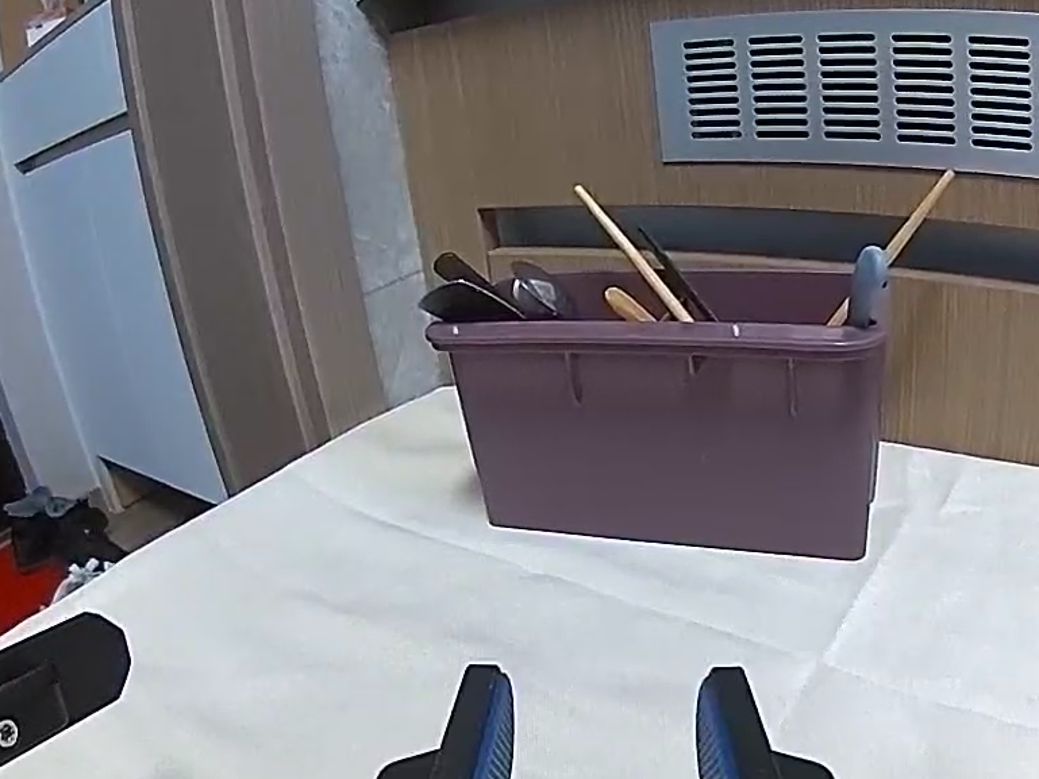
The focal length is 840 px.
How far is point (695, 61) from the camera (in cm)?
39.9
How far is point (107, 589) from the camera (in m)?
0.363
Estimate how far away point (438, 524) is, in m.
0.407
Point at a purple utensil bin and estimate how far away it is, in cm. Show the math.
Pixel: (738, 431)
Edges: (457, 385), (879, 417)
Apparent size = √((879 − 457)² + (417 − 385)²) = 423 px
Physical size ≈ 18.0 cm
Depth = focal length × physical size ÷ apparent size = 840 × 18.0 ÷ 423 = 35.7 cm
